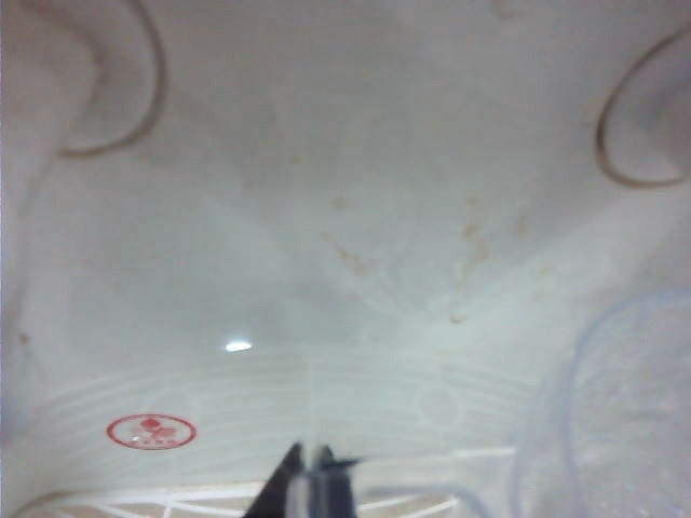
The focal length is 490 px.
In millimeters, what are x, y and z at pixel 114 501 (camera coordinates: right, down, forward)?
(-91, 92, 188)

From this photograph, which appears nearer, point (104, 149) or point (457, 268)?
point (104, 149)

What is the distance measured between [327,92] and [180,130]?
0.94 inches

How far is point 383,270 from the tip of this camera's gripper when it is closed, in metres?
0.041

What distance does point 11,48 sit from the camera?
0.217ft

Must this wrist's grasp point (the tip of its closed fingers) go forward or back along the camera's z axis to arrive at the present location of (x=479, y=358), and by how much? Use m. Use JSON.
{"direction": "forward", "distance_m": 0.044}

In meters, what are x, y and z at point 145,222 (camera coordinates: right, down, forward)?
(-0.039, -0.007, 0.091)

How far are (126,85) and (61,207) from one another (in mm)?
29

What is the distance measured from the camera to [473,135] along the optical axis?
0.083 metres

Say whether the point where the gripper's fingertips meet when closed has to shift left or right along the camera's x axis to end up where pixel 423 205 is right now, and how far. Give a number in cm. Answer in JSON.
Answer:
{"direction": "right", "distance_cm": 2.3}

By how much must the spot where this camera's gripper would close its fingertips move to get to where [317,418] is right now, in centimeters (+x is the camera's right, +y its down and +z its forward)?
(-0.2, 1.3, 6.2)

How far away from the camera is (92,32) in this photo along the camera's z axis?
0.216 feet

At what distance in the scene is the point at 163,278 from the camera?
103mm

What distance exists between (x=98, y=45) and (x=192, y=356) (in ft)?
0.262

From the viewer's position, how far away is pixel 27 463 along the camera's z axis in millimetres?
164

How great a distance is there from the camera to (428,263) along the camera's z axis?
107mm

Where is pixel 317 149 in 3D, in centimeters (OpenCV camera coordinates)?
(-0.6, -1.9, 8.3)

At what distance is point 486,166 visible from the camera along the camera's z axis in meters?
0.089

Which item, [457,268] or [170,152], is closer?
[170,152]

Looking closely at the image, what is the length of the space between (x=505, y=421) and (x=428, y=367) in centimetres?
5.2

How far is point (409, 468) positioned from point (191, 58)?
172 millimetres

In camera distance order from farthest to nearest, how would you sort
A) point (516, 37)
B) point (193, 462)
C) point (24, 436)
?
point (193, 462), point (24, 436), point (516, 37)

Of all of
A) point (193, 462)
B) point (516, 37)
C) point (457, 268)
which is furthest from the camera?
point (193, 462)

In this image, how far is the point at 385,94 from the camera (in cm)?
7.6

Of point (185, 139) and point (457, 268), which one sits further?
point (457, 268)

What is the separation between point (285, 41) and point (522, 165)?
47 mm

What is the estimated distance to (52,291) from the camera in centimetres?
10.3
